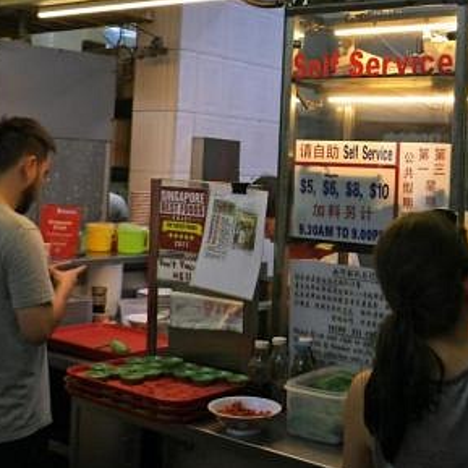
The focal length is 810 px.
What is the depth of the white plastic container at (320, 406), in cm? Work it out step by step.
Edges: (325, 366), (326, 445)
Actual size ≈ 22.0 cm
Apparent size = √((326 − 325)² + (445 − 366)²) = 79 px
Distance = focal length × actual size ÷ apparent size = 810 × 22.0 ÷ 79 = 225.6 cm
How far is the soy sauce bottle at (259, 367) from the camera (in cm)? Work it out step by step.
Edges: (261, 339), (259, 395)
Actual size ≈ 18.8 cm
Apparent size = √((261 − 259)² + (395 − 339)²) = 56 px
Distance = focal length × actual size ÷ apparent size = 810 × 18.8 ÷ 56 = 271.9 cm
